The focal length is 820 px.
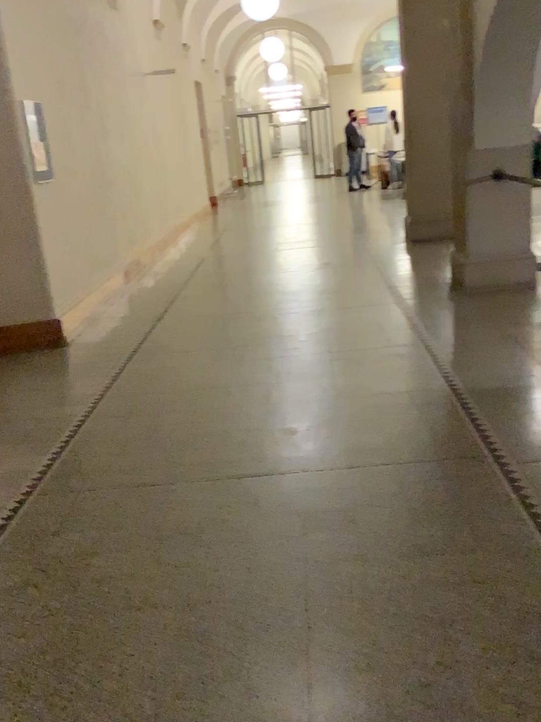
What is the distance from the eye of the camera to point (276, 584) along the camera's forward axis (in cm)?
269

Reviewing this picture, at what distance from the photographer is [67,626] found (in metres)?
2.57

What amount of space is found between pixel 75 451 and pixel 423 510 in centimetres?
185

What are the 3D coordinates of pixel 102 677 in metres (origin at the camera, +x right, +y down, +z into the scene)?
(-0.48, 0.89, 2.31)

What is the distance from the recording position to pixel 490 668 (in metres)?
2.16

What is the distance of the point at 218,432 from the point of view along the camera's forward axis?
13.6 feet

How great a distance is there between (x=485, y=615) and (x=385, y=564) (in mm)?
429

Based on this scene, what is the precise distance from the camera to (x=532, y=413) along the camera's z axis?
396 cm

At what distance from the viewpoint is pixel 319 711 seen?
81.5 inches

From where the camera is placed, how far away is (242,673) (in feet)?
7.39

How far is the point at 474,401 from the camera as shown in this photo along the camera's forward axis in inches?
165

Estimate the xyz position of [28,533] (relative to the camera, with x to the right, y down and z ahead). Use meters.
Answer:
(-0.96, 0.69, 3.26)

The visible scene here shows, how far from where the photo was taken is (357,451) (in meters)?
3.73

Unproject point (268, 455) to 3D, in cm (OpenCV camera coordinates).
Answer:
(-1, 44, 379)
